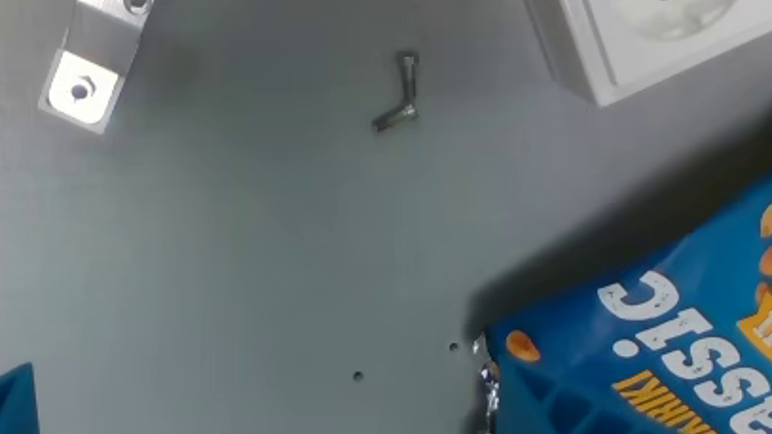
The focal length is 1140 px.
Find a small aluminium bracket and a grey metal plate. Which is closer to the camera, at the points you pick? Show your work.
Small aluminium bracket: at (101, 42), depth: about 35.0 cm
Grey metal plate: at (215, 275), depth: about 40.1 cm
Comparison: 35.0 < 40.1
Answer: small aluminium bracket
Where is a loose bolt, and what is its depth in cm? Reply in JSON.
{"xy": [408, 78], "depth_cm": 37.3}
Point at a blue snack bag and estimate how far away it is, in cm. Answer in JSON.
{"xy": [748, 294], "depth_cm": 36.6}
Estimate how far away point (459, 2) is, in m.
0.36
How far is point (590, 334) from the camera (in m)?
0.37
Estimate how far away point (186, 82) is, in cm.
37.1
